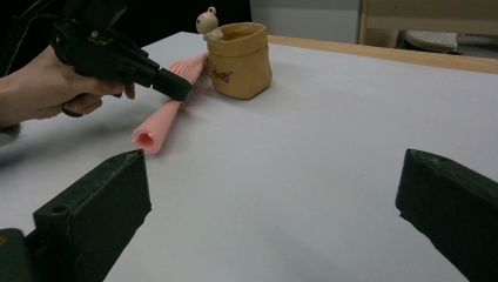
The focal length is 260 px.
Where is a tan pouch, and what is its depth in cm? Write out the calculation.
Location: (239, 67)
Opposite edges: (208, 65), (268, 57)
Apparent size = √((268 - 208)² + (65 - 57)²) = 61 px
Real size ≈ 7.8 cm
Distance from the camera = focal length × real size / apparent size = 260 × 7.8 / 61 = 33.2 cm
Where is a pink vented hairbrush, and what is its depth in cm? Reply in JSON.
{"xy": [190, 67], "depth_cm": 35.3}
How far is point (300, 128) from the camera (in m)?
0.265
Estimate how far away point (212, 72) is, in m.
0.336
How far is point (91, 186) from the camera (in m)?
0.066
